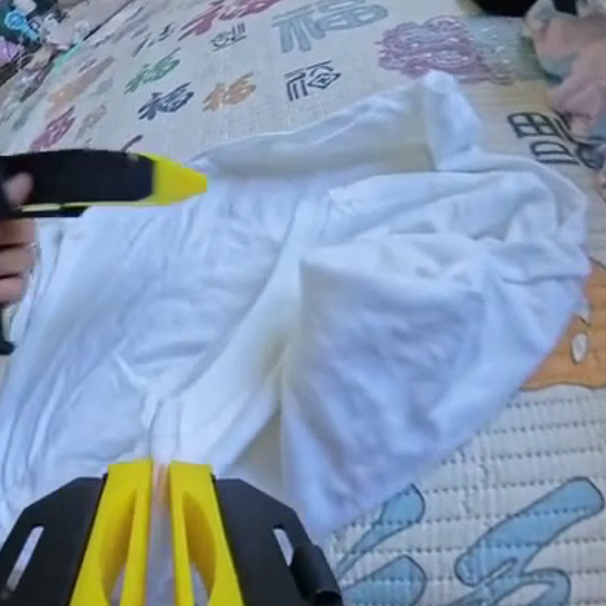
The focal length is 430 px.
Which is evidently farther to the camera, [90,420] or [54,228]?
[54,228]

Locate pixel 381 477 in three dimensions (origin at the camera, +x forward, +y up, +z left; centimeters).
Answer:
(17.4, -6.8, -3.5)

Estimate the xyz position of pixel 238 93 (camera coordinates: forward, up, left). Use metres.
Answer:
(0.457, 0.224, 0.052)

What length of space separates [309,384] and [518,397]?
10.5 cm

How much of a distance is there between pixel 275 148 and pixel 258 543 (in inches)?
11.71

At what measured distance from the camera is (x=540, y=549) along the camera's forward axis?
0.507 feet

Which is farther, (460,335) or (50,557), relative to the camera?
(460,335)

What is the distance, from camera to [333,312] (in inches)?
6.48

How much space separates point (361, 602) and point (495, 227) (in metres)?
0.200

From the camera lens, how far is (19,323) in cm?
37.5

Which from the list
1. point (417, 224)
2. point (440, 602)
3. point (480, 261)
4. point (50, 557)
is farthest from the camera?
point (417, 224)

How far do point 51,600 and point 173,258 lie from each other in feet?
0.982

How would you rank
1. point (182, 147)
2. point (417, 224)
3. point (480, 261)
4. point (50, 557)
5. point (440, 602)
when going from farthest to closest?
point (182, 147) > point (417, 224) > point (480, 261) > point (440, 602) > point (50, 557)

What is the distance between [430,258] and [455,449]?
8.7 centimetres

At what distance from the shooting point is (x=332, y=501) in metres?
0.173

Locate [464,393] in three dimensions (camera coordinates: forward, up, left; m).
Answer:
(0.180, -0.033, -0.068)

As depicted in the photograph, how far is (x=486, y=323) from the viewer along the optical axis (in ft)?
0.604

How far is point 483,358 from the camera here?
0.611 feet

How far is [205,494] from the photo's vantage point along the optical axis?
0.311 feet

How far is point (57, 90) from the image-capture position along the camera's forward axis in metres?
0.861

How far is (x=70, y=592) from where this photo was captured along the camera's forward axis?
0.185ft

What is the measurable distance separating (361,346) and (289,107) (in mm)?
313
